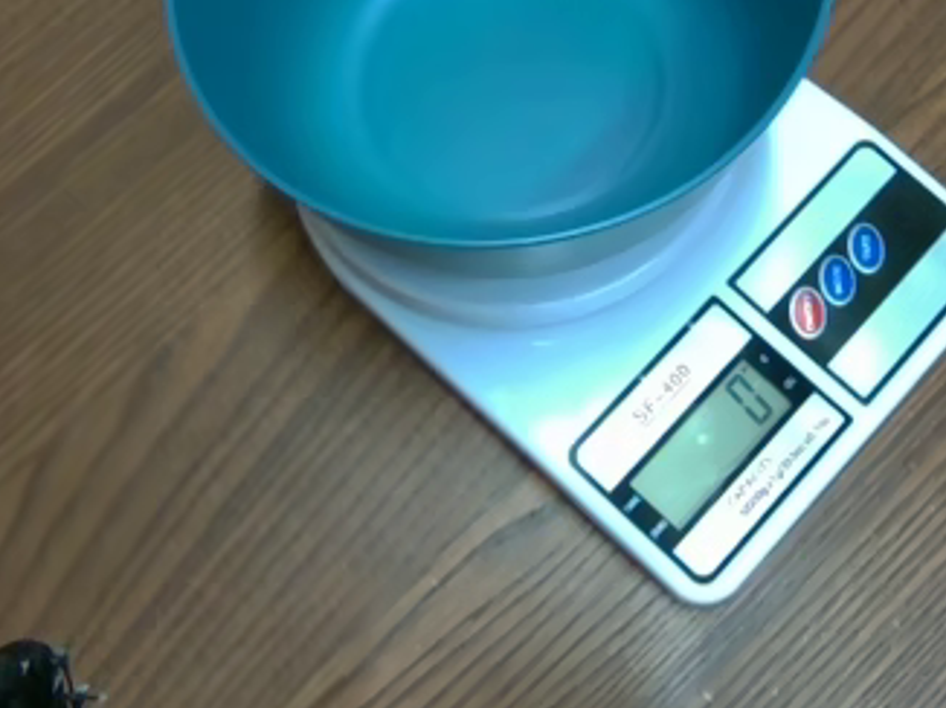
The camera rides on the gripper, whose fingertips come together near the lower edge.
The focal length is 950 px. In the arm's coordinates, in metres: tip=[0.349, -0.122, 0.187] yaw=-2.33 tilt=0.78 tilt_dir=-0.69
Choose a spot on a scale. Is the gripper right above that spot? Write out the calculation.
Scale: at (941, 277)
Spot straight below the gripper: (575, 683)
Gap right in the image ≈ 0.114 m
Gap up in the image ≈ 0.119 m
Image right, in the arm's axes = (cos(yaw), sin(yaw)) = (cos(-2.33), sin(-2.33)) = (-0.688, -0.725)
Image up, in the arm's axes = (-sin(yaw), cos(yaw)) = (0.725, -0.688)
Move = gap right × image right + gap up × image up = 0.114 × (-0.688, -0.725) + 0.119 × (0.725, -0.688) = (0.008, -0.165) m
New position = tip + move = (0.349, -0.122) + (0.008, -0.165) = (0.357, -0.287) m
Distance to move = √(0.008² + (-0.165)²) = 0.165 m
Lined up (within 0.02 m)? 0.165 ≥ 0.02, so no
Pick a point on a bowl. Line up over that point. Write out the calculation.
Bowl: at (503, 42)
Spot straight below the gripper: (575, 683)
Gap right in the image ≈ -0.020 m
Gap up in the image ≈ 0.192 m
Image right, in the arm's axes = (cos(yaw), sin(yaw)) = (cos(-2.33), sin(-2.33)) = (-0.688, -0.725)
Image up, in the arm's axes = (-sin(yaw), cos(yaw)) = (0.725, -0.688)
Move = gap right × image right + gap up × image up = -0.020 × (-0.688, -0.725) + 0.192 × (0.725, -0.688) = (0.153, -0.118) m
New position = tip + move = (0.349, -0.122) + (0.153, -0.118) = (0.502, -0.240) m
Distance to move = √(0.153² + (-0.118)²) = 0.193 m
Lined up to begin with (within 0.02 m)? 0.193 ≥ 0.02, so no
